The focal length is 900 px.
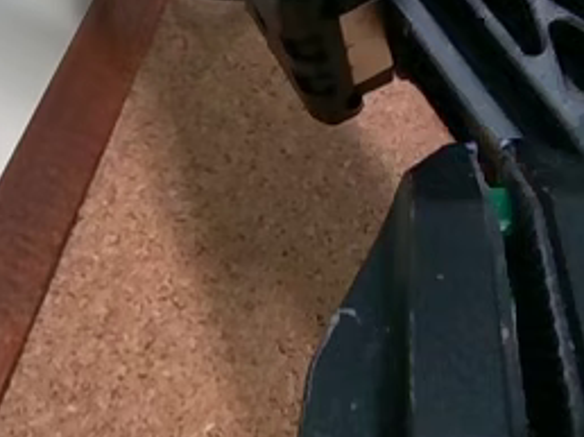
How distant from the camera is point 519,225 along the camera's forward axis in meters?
0.080

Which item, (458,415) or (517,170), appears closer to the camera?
(458,415)

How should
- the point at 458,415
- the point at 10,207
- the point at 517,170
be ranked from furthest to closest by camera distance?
the point at 10,207 → the point at 517,170 → the point at 458,415

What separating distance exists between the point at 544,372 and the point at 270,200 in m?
0.150

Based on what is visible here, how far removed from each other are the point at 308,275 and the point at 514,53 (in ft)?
0.359

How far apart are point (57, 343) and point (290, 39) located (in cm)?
8.4

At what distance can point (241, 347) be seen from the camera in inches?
7.42

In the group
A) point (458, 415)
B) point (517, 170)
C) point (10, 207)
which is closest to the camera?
point (458, 415)

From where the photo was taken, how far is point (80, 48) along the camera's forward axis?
0.738ft

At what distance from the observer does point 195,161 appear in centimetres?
21.4

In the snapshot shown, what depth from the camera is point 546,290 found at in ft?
0.229

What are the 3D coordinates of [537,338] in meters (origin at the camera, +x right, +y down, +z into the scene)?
(0.020, 0.010, 0.071)

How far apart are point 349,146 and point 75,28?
82mm

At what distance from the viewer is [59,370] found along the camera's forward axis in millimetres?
174

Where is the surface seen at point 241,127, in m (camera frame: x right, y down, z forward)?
(-0.013, -0.023, 0.226)

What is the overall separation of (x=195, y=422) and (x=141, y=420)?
0.39 inches

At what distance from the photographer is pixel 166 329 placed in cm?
18.6

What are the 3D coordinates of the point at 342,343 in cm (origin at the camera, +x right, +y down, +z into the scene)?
(0.4, 0.9, 7.0)

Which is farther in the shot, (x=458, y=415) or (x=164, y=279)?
(x=164, y=279)

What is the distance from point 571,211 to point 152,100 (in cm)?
16.1

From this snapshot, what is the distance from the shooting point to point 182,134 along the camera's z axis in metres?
0.218

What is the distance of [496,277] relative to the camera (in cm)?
7.0
